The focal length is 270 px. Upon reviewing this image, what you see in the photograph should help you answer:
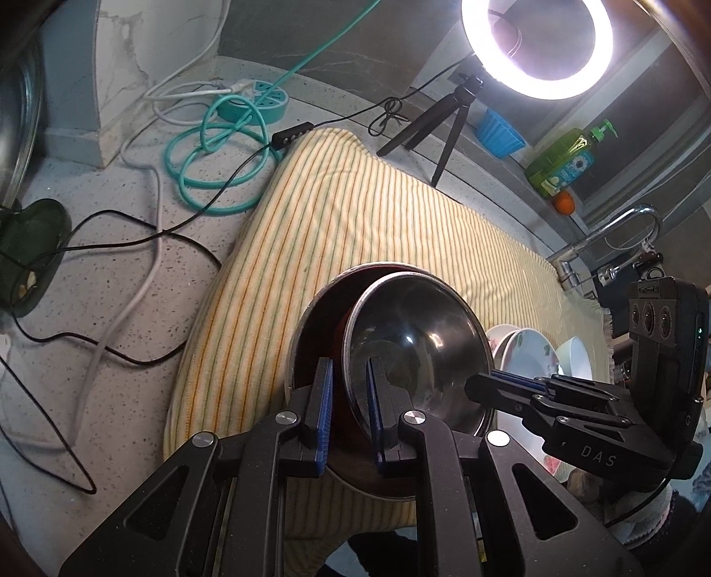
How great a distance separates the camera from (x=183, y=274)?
0.674ft

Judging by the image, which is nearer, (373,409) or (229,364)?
(373,409)

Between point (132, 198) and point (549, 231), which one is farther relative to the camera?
point (549, 231)

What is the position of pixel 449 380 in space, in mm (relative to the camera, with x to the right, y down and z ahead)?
(68, 59, 174)

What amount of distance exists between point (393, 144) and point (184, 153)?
305 mm

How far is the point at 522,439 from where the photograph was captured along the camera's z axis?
8.80 inches

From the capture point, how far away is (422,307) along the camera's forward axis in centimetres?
17.3

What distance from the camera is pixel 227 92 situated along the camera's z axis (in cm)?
24.0

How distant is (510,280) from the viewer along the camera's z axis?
0.36m

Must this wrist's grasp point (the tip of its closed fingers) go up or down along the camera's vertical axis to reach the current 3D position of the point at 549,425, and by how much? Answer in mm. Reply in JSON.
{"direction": "down", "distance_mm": 28}

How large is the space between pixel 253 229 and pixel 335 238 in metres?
0.07

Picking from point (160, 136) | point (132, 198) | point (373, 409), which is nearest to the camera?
point (373, 409)

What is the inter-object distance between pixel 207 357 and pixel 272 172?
229 millimetres

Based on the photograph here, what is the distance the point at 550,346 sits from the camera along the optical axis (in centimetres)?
25.6

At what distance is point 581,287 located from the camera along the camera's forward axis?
2.053ft

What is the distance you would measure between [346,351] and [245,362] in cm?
9.3

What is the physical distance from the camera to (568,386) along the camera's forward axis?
0.14 meters

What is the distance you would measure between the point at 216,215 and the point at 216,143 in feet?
0.40

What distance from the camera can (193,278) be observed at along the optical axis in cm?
20.9

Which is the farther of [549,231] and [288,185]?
[549,231]

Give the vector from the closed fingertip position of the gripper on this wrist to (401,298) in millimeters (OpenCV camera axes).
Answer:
(31, -33, 35)

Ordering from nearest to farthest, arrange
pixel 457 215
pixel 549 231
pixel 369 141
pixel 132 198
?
1. pixel 132 198
2. pixel 457 215
3. pixel 369 141
4. pixel 549 231

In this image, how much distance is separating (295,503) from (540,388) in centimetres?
18.0

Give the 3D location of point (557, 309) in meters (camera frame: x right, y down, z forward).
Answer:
(0.391, 0.027, 0.411)

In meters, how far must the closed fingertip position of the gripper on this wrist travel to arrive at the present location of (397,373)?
0.05

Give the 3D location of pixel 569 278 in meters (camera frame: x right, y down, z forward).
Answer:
(0.461, -0.034, 0.442)

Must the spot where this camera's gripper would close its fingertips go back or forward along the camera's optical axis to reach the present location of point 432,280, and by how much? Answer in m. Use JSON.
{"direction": "forward", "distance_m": 0.033}
